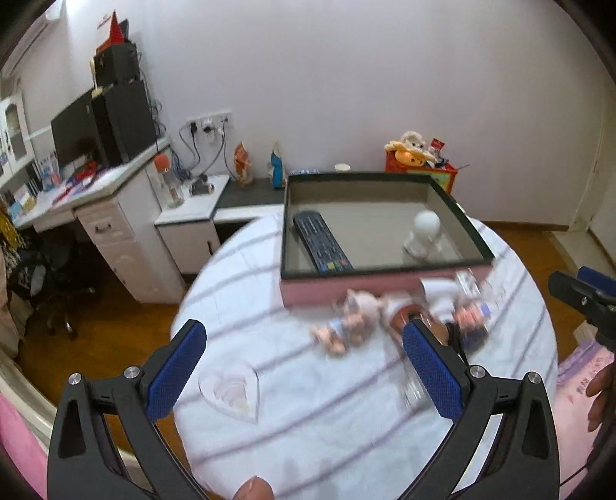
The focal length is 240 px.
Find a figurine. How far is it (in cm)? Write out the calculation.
Position in the image: (343, 332)
Opposite edges: (324, 347), (374, 297)
Span in the image = sqrt((374 - 324)^2 + (347 - 297)^2) = 71 px
Actual span ≈ 7.3 cm
Depth = focal length * actual span / span in the image = 240 * 7.3 / 71 = 24.7 cm
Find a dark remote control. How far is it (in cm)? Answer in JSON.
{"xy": [328, 257], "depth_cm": 31.2}
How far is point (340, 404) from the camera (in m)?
0.19
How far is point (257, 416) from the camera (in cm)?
18.4
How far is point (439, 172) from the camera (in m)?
0.94
